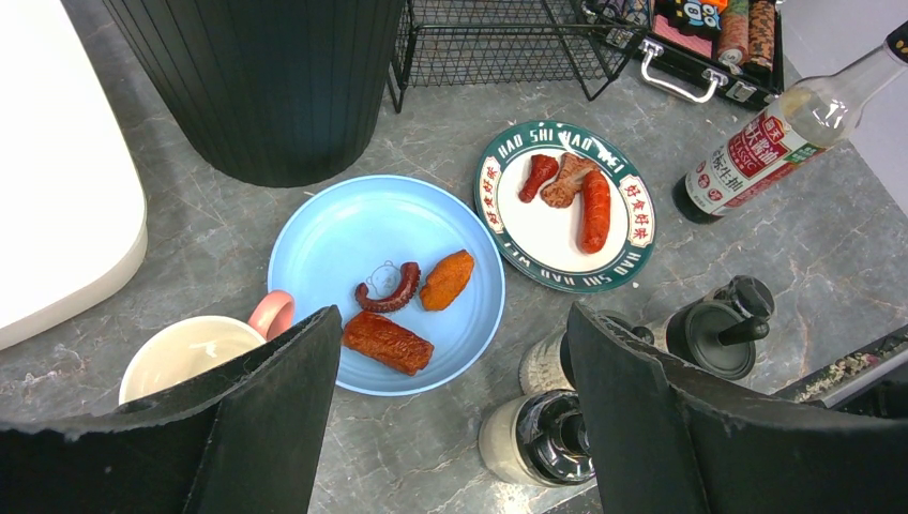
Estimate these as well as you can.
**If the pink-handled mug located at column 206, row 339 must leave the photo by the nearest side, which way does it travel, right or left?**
left

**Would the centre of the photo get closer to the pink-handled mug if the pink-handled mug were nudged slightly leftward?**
no

